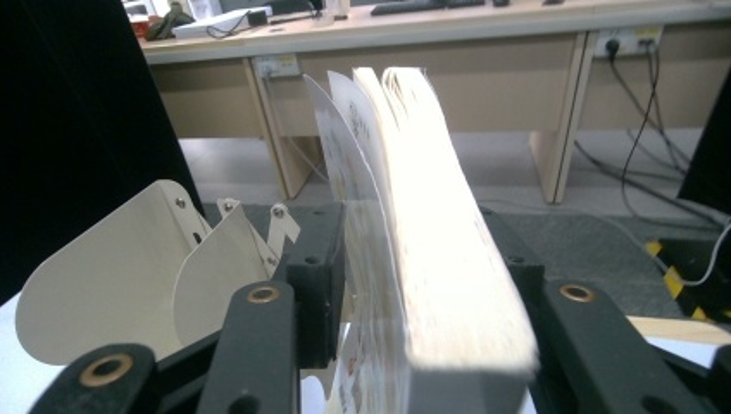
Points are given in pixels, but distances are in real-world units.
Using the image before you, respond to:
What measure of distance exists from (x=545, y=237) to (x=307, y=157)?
113.7 cm

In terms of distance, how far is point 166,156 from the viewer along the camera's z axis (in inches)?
52.88

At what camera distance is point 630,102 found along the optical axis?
1265mm

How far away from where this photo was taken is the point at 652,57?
3.829 feet

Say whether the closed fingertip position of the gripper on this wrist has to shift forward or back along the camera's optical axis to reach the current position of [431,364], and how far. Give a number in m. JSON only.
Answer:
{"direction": "back", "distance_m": 0.057}

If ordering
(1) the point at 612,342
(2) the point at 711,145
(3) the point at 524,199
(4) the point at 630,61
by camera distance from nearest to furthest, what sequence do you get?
(1) the point at 612,342 < (2) the point at 711,145 < (4) the point at 630,61 < (3) the point at 524,199

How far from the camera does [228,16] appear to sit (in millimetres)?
1676

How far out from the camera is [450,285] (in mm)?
66

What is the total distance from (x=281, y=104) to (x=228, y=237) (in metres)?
1.363

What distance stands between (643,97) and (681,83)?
0.102 m

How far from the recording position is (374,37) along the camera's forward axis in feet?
4.263

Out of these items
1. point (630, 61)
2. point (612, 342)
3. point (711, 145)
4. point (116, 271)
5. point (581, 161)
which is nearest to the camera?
point (612, 342)

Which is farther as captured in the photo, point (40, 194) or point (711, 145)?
point (40, 194)

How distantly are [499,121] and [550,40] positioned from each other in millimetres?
312

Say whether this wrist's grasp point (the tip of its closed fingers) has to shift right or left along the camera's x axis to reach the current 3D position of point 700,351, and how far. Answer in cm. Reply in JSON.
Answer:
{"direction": "right", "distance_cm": 26.6}

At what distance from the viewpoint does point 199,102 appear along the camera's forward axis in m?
1.601

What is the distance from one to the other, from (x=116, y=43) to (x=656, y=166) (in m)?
2.178

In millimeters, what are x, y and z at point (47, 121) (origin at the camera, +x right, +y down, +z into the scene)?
(-1034, -281, 1210)

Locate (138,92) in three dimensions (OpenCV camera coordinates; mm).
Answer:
(-739, -377, 1215)

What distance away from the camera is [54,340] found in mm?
235

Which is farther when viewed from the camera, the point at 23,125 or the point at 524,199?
the point at 524,199

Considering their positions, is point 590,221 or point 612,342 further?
point 590,221

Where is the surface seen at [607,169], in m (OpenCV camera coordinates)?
(1.106, -0.173, 1.700)

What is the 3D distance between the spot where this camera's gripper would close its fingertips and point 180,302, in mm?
190

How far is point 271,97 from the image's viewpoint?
1.533 metres

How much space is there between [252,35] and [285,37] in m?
0.162

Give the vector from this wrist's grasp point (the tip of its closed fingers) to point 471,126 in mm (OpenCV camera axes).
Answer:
(400, -319, 1330)
